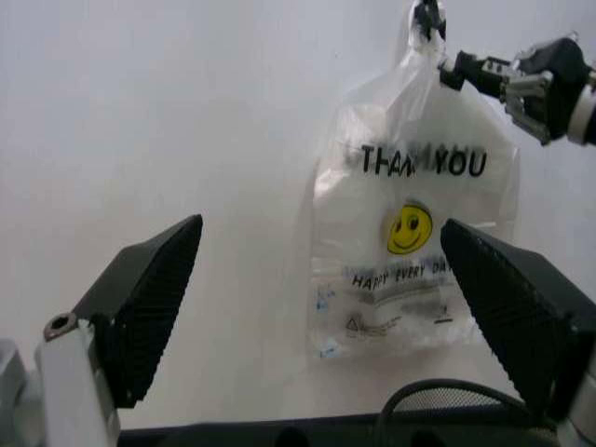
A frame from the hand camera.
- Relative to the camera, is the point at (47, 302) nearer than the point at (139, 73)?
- nope
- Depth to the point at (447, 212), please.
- The point at (447, 212) sits about 50.2 cm away.
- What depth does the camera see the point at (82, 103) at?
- I'd say 42.8 cm.
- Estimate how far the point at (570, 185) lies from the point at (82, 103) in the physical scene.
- About 80.5 cm.
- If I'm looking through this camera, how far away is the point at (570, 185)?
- 53.5 cm.
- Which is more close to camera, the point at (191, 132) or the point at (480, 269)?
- Pretty sure it's the point at (480, 269).
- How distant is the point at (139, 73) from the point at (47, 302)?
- Looks like 32.4 cm.
